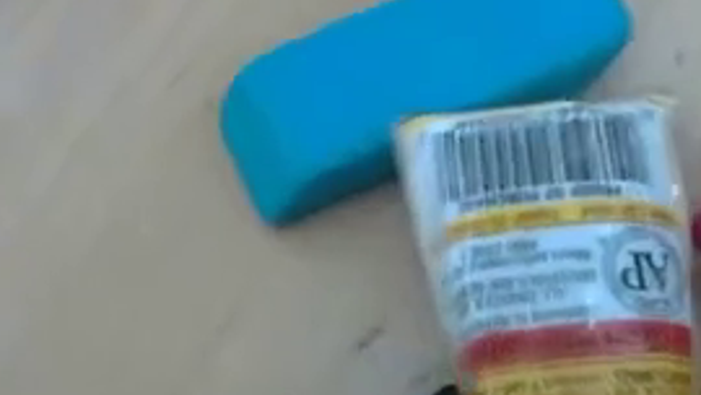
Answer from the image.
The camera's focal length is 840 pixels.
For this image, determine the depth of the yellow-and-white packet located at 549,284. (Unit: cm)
about 8.1 cm

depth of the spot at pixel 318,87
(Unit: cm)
about 10.5 cm

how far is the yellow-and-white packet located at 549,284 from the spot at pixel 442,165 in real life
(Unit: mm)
about 18 mm

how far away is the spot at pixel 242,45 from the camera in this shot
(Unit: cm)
about 12.3 cm

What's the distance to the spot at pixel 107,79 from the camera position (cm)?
about 12.5 cm

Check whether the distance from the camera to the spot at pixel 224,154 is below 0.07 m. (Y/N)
N

